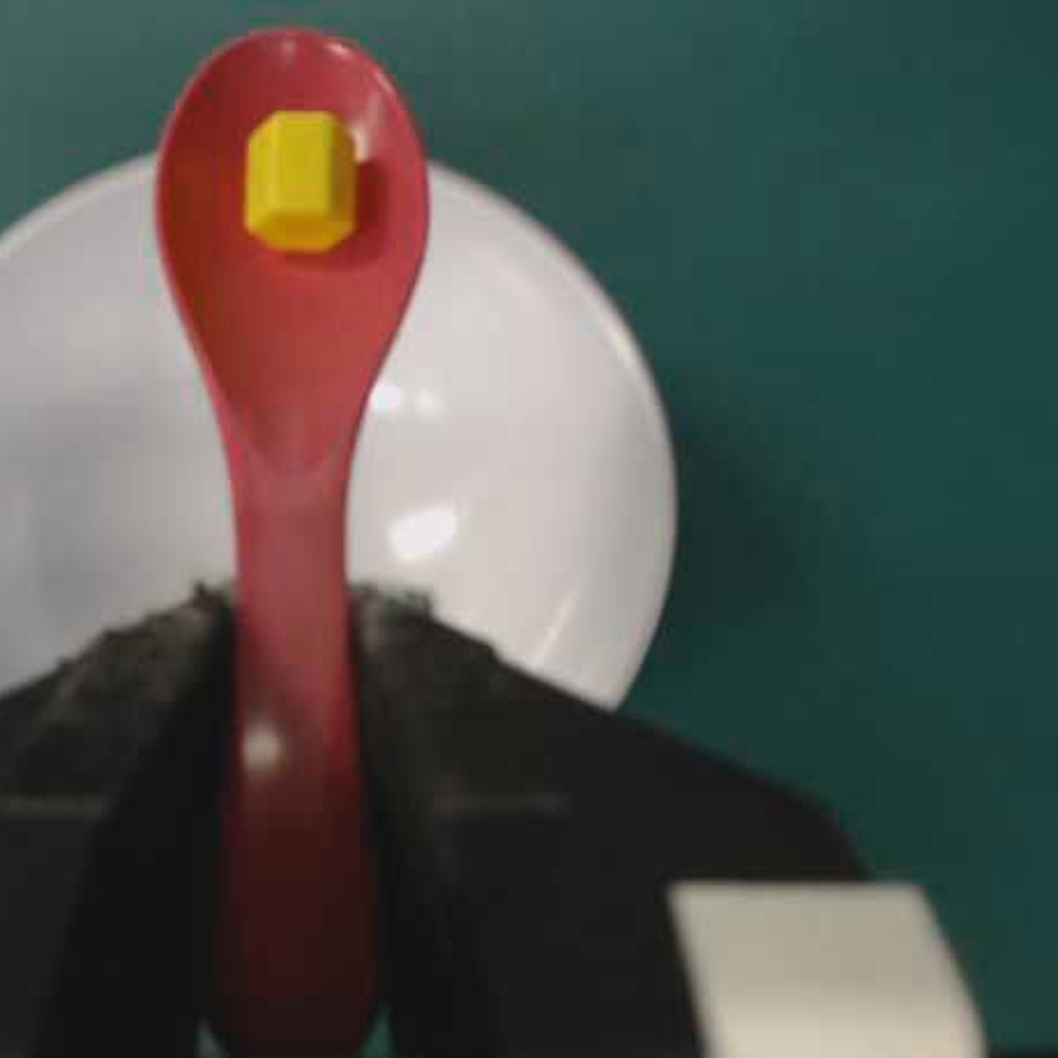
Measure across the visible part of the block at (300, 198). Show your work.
Actual size ≈ 1.4 cm
Endpoints: (300, 111), (300, 252)
Size in the image = 252 - 111 = 141 px
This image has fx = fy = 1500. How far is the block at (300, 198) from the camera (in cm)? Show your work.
Depth = focal length × actual size / size in the image = 1500 × 1.4 / 141 = 14.9 cm
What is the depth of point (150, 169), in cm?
29.8
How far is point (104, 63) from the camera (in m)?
0.393
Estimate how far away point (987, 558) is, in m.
0.341
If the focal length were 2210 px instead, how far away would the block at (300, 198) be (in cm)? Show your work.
Depth = focal length × actual size / size in the image = 2210 × 1.4 / 141 = 21.9 cm
